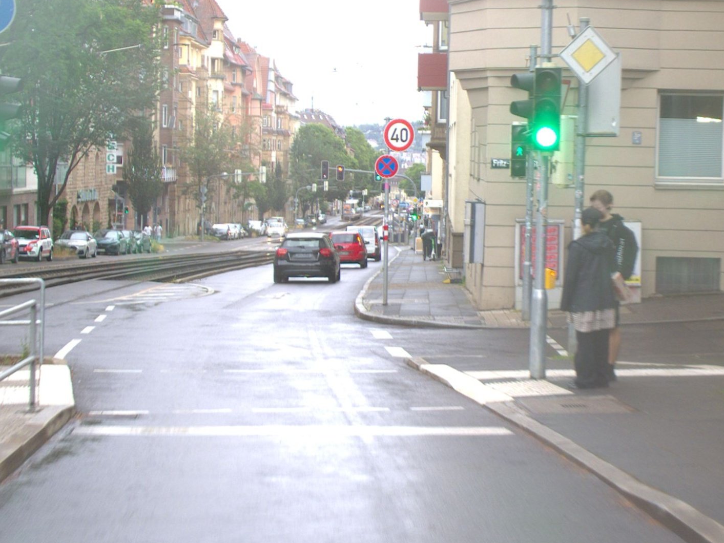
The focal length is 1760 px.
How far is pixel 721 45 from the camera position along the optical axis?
28779 millimetres

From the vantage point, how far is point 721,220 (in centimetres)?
2902

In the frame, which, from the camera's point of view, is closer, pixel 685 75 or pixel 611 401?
pixel 611 401

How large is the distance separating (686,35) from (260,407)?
15.9m

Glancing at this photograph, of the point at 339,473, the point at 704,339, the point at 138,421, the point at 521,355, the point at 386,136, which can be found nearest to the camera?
the point at 339,473

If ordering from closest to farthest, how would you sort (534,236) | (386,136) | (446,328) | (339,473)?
1. (339,473)
2. (446,328)
3. (534,236)
4. (386,136)

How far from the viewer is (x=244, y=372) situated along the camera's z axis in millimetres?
18156

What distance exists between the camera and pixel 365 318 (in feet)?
92.8

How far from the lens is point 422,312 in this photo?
28.1 m

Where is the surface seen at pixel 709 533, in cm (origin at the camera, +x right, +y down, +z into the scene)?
(168, 125, 847)

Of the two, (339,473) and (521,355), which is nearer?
(339,473)

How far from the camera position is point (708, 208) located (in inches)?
1142

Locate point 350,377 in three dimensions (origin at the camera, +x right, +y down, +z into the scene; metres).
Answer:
(-0.12, 1.09, 18.09)

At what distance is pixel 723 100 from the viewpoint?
34.8 meters

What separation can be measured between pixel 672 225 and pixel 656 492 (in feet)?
64.3

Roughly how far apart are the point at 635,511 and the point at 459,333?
15361mm

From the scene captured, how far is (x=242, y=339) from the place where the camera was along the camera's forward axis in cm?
2312

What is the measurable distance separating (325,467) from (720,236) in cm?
1879

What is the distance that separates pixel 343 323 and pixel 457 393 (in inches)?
408

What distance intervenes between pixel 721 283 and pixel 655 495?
65.8ft

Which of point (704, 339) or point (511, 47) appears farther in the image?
point (511, 47)

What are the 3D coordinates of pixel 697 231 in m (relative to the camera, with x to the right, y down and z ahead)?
(5.55, -0.66, 29.01)

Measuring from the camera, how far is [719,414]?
14043 millimetres
